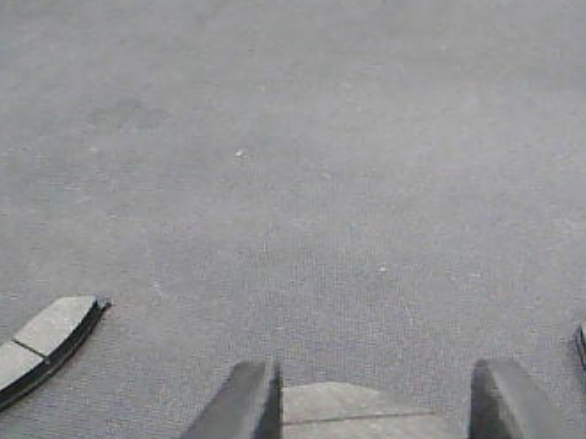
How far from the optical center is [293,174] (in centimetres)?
63.6

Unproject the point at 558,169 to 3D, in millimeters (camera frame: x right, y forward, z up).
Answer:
(185, 597, 35)

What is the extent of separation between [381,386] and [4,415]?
0.721 feet

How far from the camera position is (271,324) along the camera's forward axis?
51.9cm

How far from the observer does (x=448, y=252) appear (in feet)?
1.785

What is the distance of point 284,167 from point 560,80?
0.780 ft

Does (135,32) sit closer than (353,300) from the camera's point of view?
No

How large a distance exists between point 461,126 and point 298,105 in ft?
0.454

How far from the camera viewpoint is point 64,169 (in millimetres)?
685

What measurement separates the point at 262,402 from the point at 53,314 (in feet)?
1.482

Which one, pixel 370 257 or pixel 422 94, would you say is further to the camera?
pixel 422 94

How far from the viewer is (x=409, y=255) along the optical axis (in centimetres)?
54.7

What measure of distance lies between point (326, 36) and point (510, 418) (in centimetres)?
73.2

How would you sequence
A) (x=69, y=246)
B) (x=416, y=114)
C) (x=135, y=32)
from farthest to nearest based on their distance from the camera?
1. (x=135, y=32)
2. (x=416, y=114)
3. (x=69, y=246)

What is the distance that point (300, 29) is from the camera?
2.708 feet

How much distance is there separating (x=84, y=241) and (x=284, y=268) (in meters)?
0.145

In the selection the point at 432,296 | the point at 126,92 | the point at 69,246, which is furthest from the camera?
the point at 126,92

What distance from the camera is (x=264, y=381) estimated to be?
0.115 meters

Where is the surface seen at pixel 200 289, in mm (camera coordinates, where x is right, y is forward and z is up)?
(-57, 552, -43)

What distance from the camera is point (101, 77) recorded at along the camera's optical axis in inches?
31.36

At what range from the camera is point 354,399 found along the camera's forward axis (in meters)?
0.101

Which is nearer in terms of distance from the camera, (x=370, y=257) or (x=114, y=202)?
(x=370, y=257)

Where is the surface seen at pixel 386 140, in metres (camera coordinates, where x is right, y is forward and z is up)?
(0.070, 0.654, 0.060)
